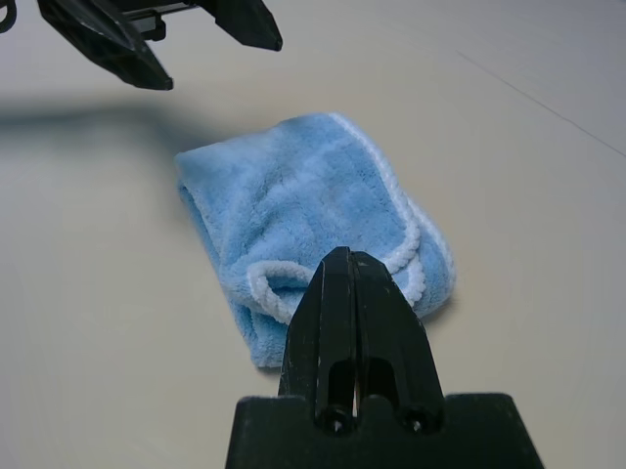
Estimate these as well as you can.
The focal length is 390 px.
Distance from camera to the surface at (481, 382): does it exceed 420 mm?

No

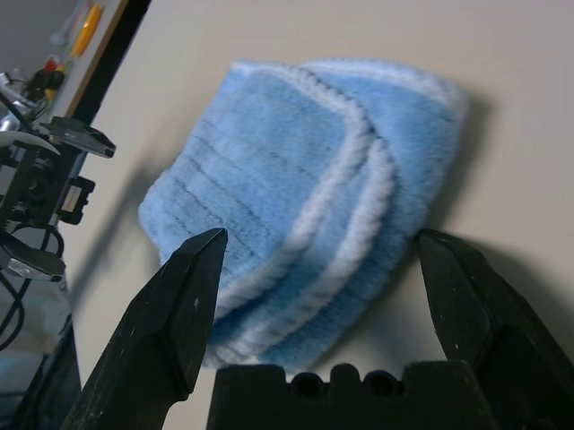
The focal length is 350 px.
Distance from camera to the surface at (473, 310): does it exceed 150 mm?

No

